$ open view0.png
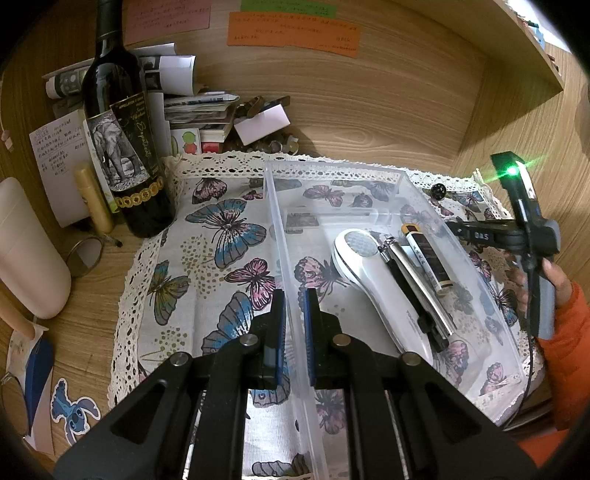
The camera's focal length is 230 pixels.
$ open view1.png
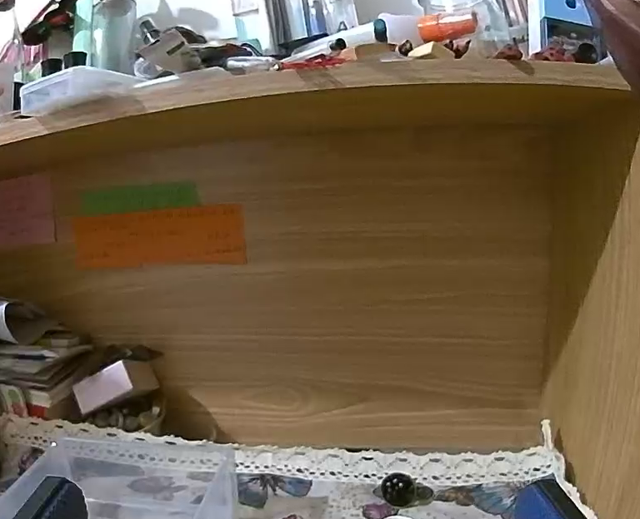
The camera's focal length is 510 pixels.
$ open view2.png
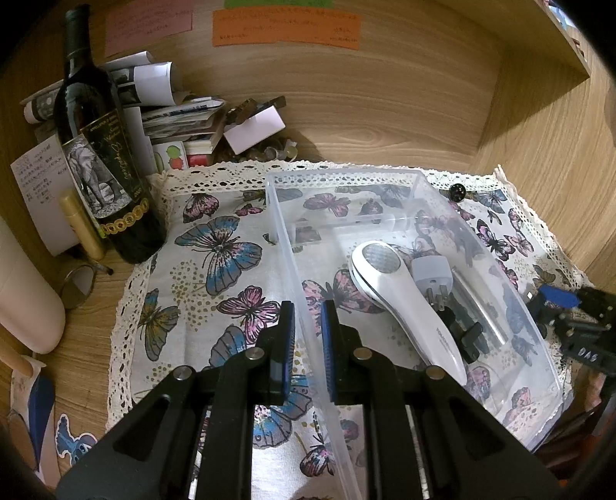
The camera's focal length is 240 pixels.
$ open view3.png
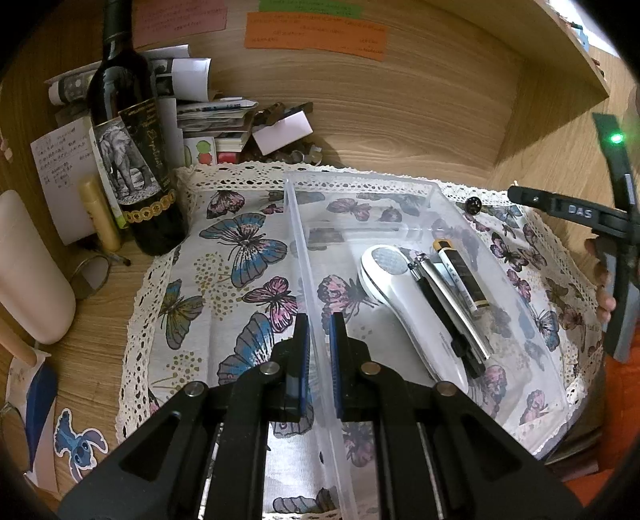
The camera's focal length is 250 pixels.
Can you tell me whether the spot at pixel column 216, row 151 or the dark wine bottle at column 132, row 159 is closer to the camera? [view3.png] Looks like the dark wine bottle at column 132, row 159.
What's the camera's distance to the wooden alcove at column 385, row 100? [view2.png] Estimated at 31.7cm.
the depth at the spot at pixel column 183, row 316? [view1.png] Roughly 55.2cm from the viewpoint.
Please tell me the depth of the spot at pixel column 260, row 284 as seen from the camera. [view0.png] 19.6cm, roughly.
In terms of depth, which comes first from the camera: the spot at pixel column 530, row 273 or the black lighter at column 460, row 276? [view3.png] The black lighter at column 460, row 276 is closest.
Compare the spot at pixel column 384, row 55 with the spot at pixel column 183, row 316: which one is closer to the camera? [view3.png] The spot at pixel column 183, row 316 is closer to the camera.
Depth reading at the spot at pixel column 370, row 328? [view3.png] Roughly 19.2cm.
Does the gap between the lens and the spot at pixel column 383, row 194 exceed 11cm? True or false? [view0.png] true
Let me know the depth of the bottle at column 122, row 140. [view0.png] I'd estimate 14.8cm.
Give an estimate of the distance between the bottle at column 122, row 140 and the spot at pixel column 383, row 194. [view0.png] Somewhere around 27.8cm.
